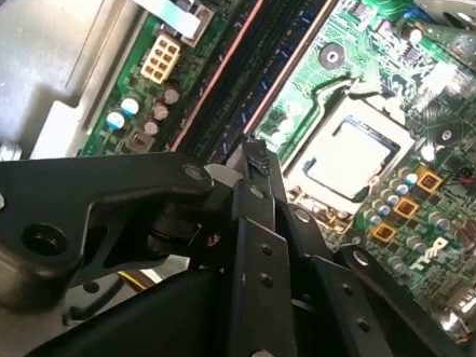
> To centre the square processor socket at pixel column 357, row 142 in the photo, should the camera be panned left or right?
Right.
> Which way should the motherboard at pixel column 424, row 132 be pushed to move it toward the nearest side edge of the photo, left or right?
Right.
